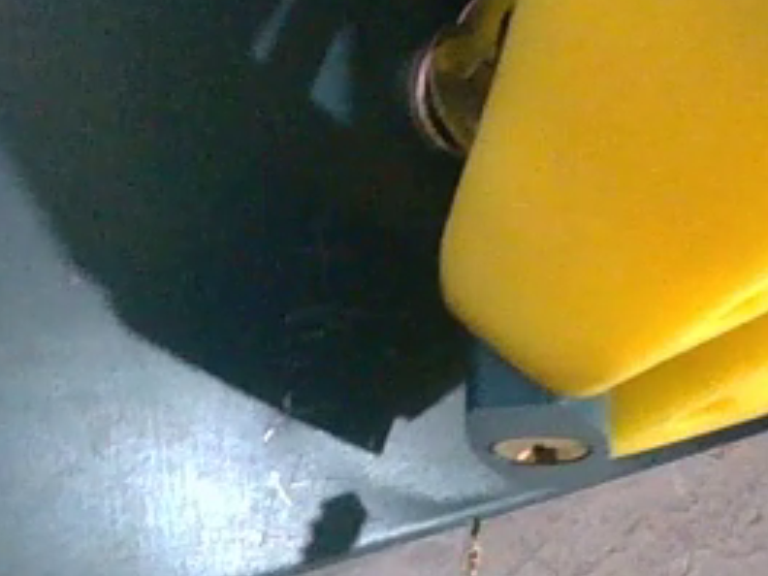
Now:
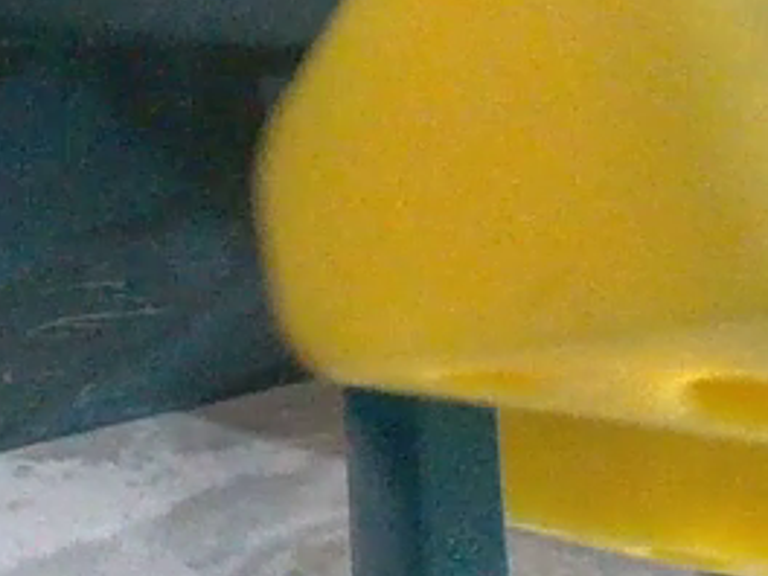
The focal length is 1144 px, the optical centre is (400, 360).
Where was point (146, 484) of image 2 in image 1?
out of view
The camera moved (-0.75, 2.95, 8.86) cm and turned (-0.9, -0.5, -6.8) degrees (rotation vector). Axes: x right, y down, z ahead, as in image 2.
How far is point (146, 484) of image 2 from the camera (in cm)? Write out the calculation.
Same point in image 1: out of view, so can't triangulate
Estimated depth ~ 12.4 cm
